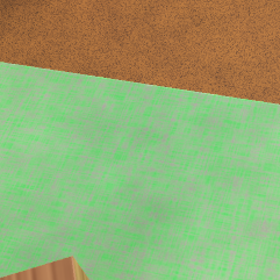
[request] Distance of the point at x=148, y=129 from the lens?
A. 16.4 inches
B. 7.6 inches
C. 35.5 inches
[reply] A.
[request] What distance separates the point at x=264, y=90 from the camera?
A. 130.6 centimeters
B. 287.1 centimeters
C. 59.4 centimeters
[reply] A.
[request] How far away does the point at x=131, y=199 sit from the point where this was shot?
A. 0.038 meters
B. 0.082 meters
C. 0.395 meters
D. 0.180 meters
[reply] C.
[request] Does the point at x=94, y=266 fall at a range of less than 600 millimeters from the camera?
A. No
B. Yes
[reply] B.
